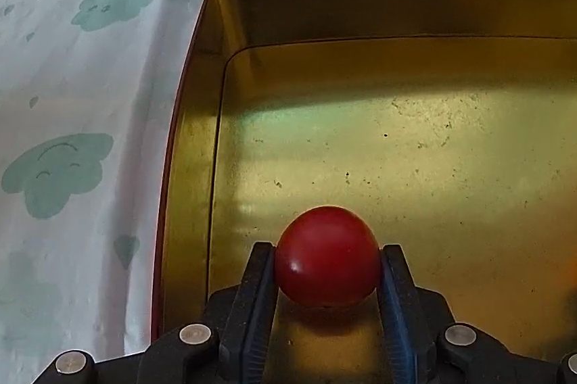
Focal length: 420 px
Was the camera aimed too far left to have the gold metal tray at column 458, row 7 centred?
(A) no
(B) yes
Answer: (B)
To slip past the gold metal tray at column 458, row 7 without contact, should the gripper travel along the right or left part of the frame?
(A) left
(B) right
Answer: (A)
